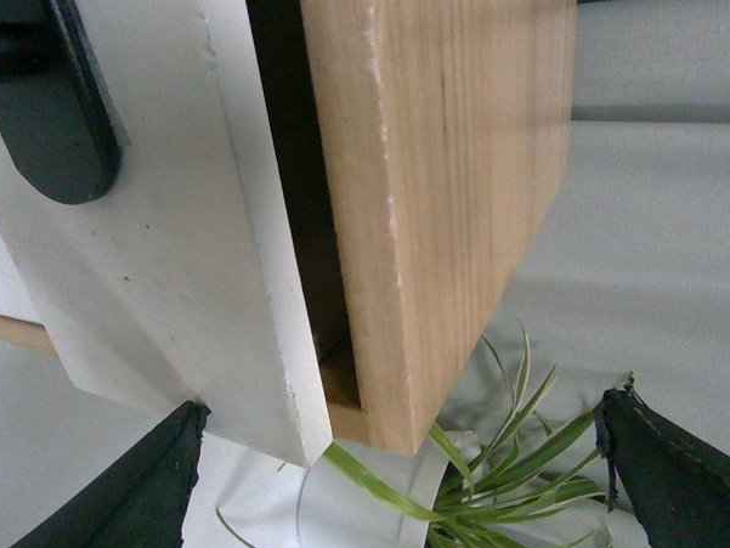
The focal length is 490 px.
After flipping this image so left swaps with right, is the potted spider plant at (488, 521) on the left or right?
Left
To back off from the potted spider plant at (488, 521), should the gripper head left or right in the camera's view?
Left
